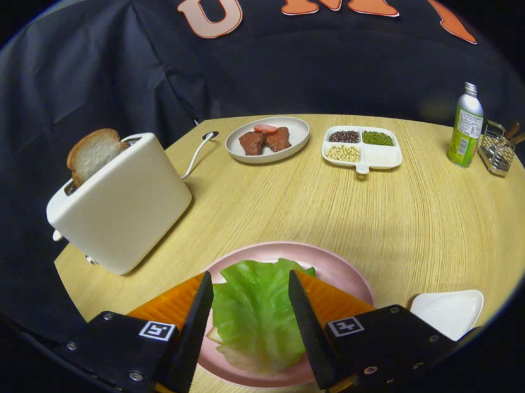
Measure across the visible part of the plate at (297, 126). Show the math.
Actual size ≈ 20.4 cm
Edge pixels: (227, 150), (309, 129)
Apparent size = sqrt((309 - 227)^2 + (150 - 129)^2) = 85 px
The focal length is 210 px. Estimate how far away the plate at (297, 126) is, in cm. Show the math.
Depth = focal length * actual size / apparent size = 210 * 20.4 / 85 = 50.4 cm
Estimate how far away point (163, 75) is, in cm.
82.5
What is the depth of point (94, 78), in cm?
60.2
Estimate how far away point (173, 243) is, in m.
0.313
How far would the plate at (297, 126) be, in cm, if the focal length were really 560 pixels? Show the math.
Depth = focal length * actual size / apparent size = 560 * 20.4 / 85 = 134.4 cm
